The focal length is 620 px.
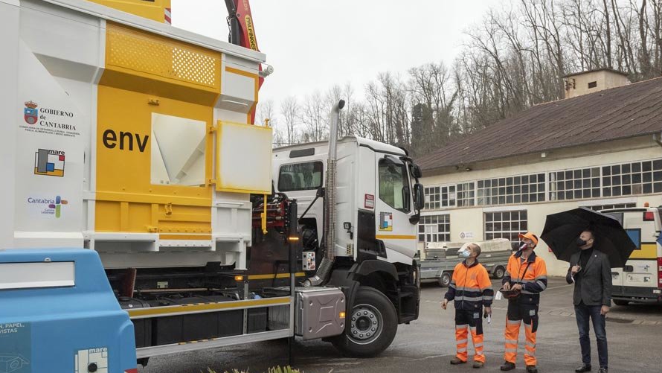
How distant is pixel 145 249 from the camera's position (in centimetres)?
586

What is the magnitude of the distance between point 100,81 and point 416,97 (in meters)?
50.6

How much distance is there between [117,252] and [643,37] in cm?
3792

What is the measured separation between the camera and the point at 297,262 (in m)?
7.77

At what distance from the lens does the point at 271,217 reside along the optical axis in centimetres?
738

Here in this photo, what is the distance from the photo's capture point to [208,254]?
657 cm

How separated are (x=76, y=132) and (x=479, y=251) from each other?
5.27 meters

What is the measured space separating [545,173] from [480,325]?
1512 centimetres

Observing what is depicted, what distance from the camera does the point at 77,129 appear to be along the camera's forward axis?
522cm

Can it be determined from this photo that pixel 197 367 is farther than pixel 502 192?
No

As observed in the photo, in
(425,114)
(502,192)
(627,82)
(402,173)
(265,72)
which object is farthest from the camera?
(425,114)

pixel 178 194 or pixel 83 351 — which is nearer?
pixel 83 351

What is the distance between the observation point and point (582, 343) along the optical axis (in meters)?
7.64

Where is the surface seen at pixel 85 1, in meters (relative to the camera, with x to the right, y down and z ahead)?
(-2.19, -1.65, 5.49)

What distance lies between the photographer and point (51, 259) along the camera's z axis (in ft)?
10.3

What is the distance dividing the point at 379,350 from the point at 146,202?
421 cm

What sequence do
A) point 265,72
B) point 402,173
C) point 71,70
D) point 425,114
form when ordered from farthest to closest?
point 425,114, point 402,173, point 265,72, point 71,70

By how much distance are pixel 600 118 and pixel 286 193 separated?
16.6 m

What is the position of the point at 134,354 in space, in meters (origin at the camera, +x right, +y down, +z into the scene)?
(-1.05, 0.90, 3.30)

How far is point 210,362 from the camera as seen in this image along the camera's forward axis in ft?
27.3

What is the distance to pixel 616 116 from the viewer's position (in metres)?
21.4

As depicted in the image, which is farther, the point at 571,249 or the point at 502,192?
the point at 502,192

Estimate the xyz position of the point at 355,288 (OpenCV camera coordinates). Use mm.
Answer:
(331, 1354, 8222)
